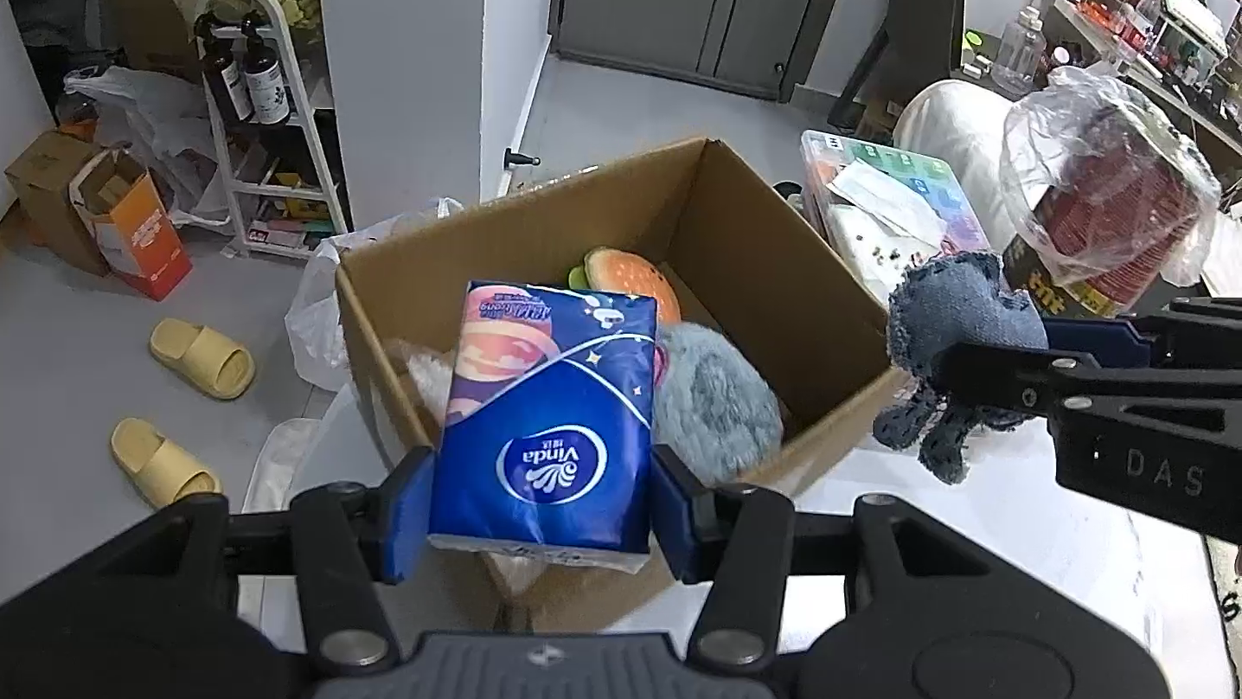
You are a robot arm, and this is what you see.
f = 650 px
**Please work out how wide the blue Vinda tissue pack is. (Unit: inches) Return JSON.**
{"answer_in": 1.9}

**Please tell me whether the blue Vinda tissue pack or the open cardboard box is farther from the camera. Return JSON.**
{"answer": "open cardboard box"}

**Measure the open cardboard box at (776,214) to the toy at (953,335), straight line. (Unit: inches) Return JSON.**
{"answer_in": 5.6}

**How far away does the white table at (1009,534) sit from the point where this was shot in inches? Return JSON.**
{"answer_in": 11.7}

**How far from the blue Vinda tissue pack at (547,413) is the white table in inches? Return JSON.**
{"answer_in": 13.3}

